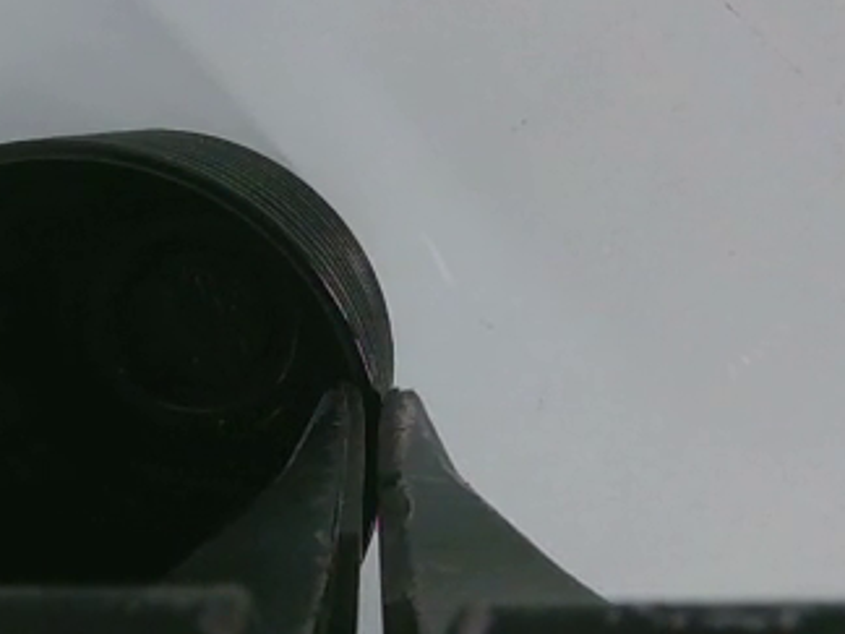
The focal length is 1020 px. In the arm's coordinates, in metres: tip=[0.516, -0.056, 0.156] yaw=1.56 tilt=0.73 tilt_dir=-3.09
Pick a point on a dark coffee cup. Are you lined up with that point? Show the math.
Dark coffee cup: at (66, 363)
Going straight down, the gripper lands at: (404, 279)
Error right in the picture ≈ -0.070 m
Error up in the picture ≈ -0.008 m
Picture right, in the arm's axes = (cos(yaw), sin(yaw)) = (cos(1.56), sin(1.56)) = (0.011, 1.000)
Picture up, in the arm's axes = (-sin(yaw), cos(yaw)) = (-1.000, 0.011)
Move = error right · picture right + error up · picture up = -0.070 · (0.011, 1.000) + (-0.008) · (-1.000, 0.011) = (0.007, -0.070) m
Goal = tip + move = (0.516, -0.056) + (0.007, -0.070) = (0.523, -0.126) m
Length of the move = √(0.007² + (-0.070)²) = 0.070 m
Lined up (within 0.02 m)? 0.070 ≥ 0.02, so no
